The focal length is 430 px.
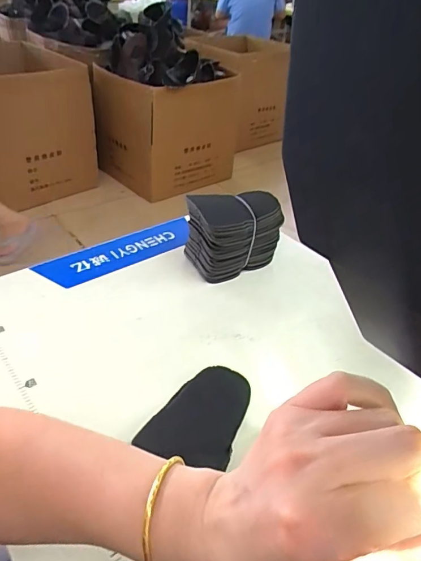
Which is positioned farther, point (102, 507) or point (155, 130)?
point (155, 130)

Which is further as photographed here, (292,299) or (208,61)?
(208,61)

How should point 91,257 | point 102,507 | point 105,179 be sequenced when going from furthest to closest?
1. point 105,179
2. point 91,257
3. point 102,507

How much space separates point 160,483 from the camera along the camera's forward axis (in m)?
0.223

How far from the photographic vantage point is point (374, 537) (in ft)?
0.502

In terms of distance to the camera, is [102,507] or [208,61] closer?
[102,507]

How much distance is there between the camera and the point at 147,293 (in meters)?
0.580

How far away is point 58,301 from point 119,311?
8.5 centimetres

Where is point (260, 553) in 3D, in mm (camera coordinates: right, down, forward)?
(19, 106, 164)

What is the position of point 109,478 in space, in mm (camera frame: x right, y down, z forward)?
(-56, 110, 236)

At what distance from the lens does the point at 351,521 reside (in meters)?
0.154

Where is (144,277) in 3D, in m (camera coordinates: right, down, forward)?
(-0.095, -0.004, 0.614)

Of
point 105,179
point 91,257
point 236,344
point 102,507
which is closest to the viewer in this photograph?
point 102,507

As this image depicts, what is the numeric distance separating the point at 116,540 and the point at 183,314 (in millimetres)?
342

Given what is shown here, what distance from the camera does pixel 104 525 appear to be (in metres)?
0.223

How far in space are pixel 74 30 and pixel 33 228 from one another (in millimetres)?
1421

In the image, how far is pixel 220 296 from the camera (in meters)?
0.591

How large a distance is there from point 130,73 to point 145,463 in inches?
85.99

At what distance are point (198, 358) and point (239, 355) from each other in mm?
49

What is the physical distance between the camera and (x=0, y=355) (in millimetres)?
485

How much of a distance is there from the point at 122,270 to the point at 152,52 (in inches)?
73.74

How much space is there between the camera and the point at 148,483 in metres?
0.226

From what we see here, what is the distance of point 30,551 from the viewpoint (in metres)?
0.332
